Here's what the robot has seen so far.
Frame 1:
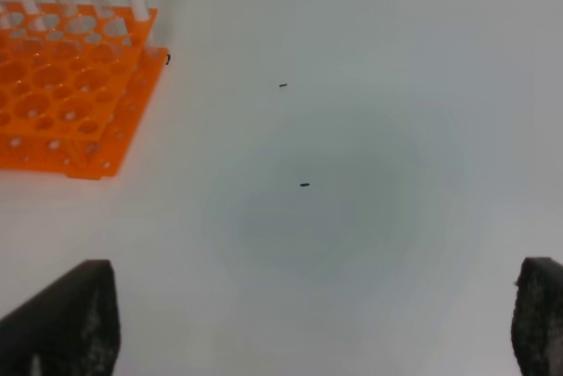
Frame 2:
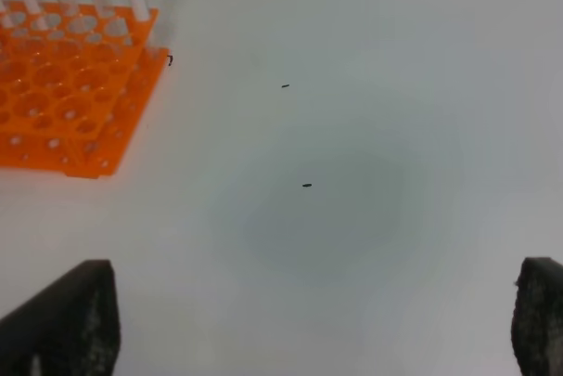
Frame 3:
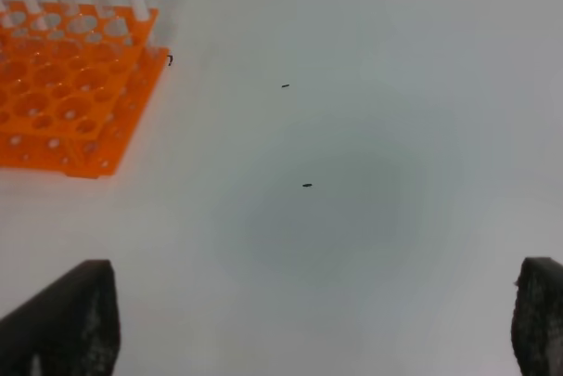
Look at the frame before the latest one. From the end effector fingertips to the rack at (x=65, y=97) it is 39.9 cm.
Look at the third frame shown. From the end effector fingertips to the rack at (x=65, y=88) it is 41.3 cm.
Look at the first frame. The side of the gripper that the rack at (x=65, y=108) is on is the left.
